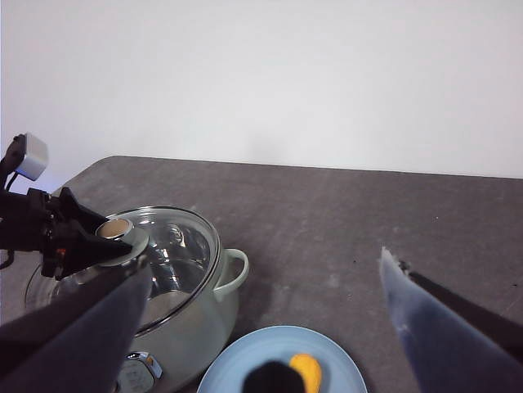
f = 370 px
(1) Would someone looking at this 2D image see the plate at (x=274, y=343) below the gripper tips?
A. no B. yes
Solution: B
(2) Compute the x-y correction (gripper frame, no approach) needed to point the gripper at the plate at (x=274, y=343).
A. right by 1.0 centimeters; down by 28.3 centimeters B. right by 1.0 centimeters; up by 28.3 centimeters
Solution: A
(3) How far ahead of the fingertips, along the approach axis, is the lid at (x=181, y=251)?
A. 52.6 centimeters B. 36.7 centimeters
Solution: B
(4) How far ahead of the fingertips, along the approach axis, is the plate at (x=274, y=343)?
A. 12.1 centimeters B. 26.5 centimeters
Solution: B
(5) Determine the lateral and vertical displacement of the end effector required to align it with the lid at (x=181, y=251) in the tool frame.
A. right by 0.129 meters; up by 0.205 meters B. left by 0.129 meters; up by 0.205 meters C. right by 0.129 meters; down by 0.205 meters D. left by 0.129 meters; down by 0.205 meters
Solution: D
